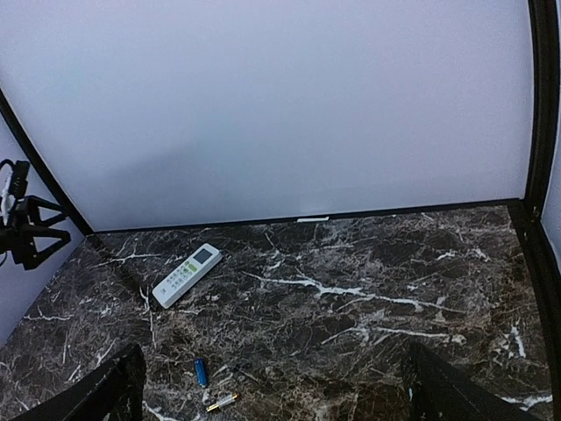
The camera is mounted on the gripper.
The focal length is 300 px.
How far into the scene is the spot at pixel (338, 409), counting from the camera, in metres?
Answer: 0.258 m.
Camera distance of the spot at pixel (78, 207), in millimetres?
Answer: 848 mm.
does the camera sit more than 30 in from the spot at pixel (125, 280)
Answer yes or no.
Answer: No.
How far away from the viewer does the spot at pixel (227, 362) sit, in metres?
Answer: 0.350 m.
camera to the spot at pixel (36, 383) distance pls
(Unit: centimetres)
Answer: 40.4 cm.
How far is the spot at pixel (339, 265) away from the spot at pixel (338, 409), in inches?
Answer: 8.0 in.
